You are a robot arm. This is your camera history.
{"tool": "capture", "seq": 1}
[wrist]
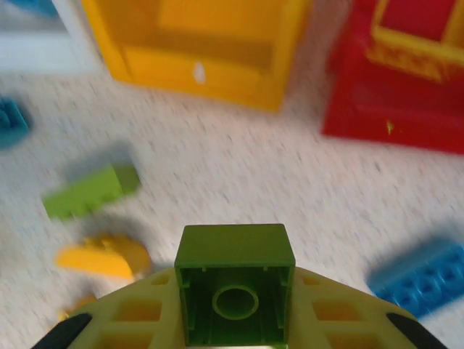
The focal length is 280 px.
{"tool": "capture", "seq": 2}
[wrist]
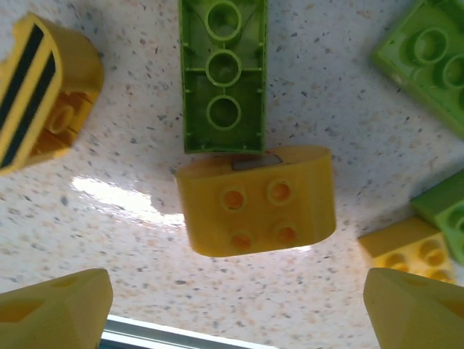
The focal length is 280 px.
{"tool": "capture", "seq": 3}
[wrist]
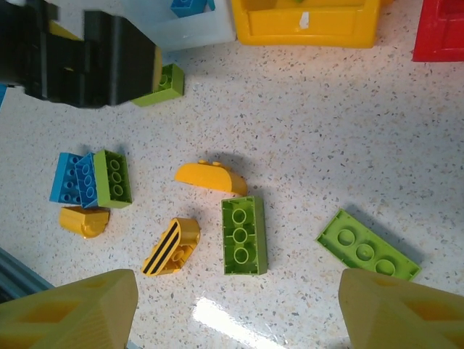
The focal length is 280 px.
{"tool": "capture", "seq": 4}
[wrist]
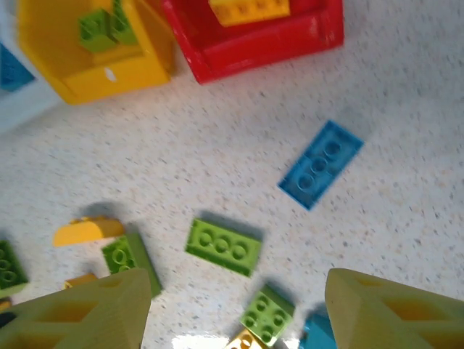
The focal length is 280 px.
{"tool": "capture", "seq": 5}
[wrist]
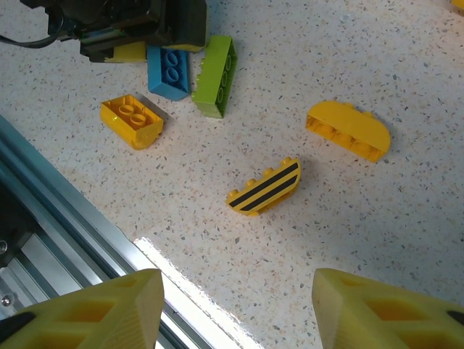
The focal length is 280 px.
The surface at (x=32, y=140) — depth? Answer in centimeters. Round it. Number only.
30
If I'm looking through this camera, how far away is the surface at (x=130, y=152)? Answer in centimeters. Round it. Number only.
27
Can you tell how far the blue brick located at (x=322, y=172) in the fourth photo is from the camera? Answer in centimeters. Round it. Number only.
21
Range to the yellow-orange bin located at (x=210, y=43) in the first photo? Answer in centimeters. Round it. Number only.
21
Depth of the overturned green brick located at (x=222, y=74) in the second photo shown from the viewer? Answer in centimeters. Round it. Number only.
11
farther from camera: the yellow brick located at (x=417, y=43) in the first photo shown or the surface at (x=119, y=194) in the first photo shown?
surface at (x=119, y=194) in the first photo shown
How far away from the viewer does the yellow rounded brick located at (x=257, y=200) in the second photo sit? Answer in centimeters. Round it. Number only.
10
